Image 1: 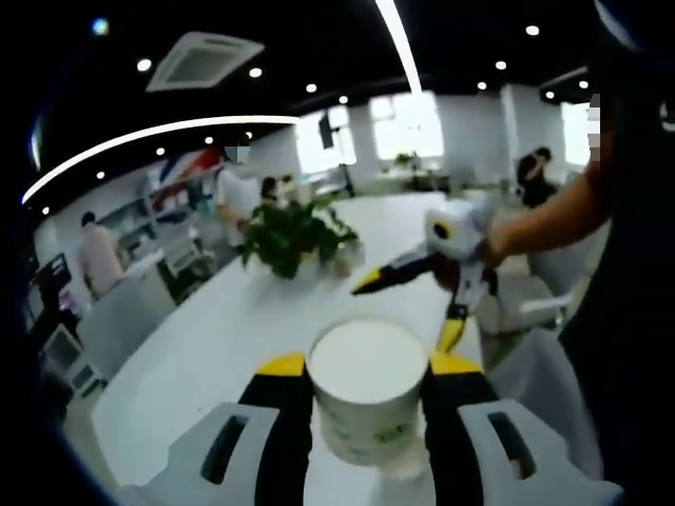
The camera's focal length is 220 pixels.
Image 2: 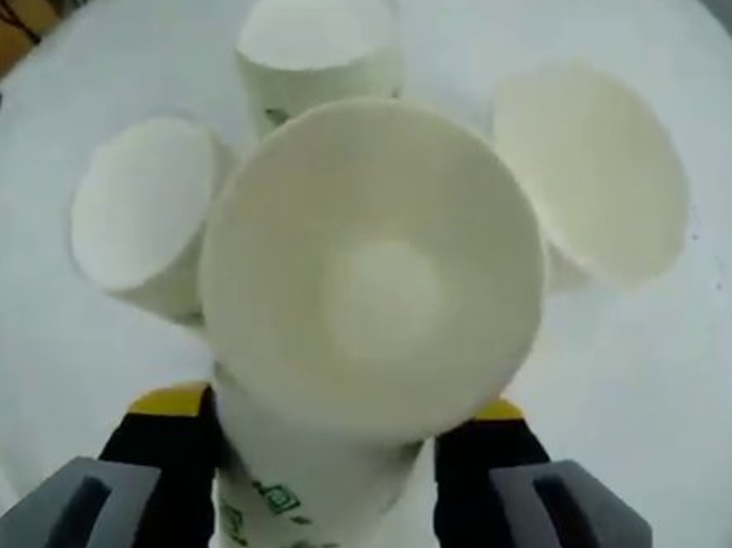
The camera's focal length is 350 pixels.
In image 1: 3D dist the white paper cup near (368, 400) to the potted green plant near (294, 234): 0.64 m
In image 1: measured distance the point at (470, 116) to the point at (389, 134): 2.07 m
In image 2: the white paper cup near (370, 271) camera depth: 0.07 m
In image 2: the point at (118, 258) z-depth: 0.07 m
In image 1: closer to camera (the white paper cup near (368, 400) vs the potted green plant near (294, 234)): the white paper cup
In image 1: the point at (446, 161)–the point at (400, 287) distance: 5.10 m
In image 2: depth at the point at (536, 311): 0.07 m
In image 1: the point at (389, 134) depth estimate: 4.89 m
